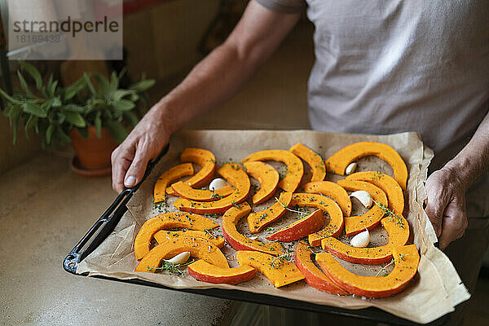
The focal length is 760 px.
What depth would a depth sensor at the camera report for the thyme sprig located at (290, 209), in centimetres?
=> 107 cm
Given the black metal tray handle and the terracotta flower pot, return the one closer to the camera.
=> The black metal tray handle
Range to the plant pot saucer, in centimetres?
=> 136 cm
